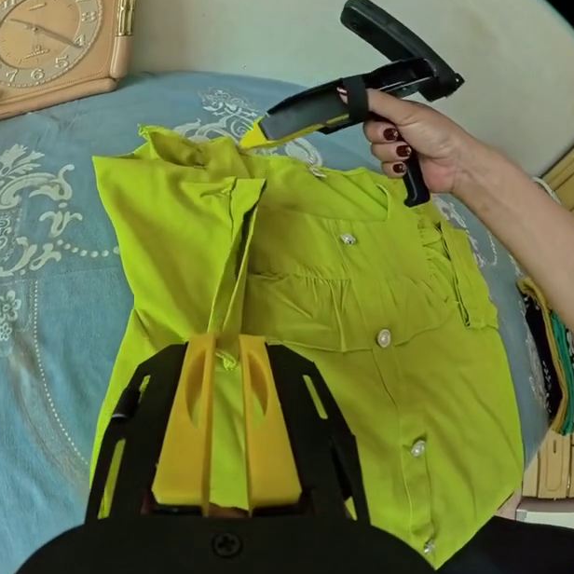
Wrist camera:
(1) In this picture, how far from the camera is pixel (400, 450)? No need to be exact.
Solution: 0.24m.
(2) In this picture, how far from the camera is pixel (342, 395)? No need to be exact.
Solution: 0.25m.
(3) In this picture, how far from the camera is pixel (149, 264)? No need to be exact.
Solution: 0.22m.
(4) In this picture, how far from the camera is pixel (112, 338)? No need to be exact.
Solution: 0.19m.
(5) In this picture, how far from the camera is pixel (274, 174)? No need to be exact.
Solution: 0.37m.
